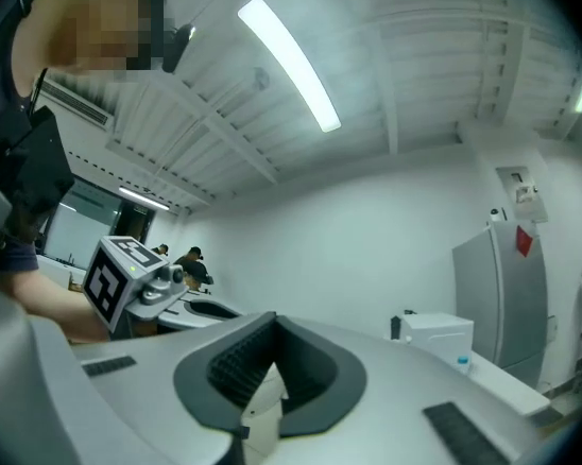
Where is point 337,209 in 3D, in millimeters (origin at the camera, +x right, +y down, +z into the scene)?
(550, -269, 1877)

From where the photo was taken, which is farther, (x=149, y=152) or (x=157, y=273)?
(x=149, y=152)

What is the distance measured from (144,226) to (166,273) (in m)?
4.931

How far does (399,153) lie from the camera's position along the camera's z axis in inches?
66.21

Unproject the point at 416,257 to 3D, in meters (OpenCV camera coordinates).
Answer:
(1.159, 0.229, 1.288)

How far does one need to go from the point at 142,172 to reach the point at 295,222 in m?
3.264

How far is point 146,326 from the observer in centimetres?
9.4

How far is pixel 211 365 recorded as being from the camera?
0.197ft

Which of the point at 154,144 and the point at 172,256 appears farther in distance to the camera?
the point at 172,256

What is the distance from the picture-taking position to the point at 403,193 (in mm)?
1529

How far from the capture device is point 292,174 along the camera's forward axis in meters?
2.463

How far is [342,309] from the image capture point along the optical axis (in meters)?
1.485

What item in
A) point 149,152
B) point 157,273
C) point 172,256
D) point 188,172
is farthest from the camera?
point 172,256

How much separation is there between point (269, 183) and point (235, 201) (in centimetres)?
84.6

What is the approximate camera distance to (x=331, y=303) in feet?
5.109

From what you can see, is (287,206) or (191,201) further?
(191,201)

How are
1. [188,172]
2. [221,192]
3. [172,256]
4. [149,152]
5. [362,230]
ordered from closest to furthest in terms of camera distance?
[362,230] < [149,152] < [188,172] < [221,192] < [172,256]

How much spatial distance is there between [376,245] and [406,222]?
380 mm

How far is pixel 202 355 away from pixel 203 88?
2153mm

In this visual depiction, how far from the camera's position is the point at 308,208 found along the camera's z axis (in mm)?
2094

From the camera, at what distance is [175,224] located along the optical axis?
3.919 m

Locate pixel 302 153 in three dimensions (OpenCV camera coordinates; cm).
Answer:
(17.2, -112.4, 215.0)

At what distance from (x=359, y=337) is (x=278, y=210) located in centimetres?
231.5
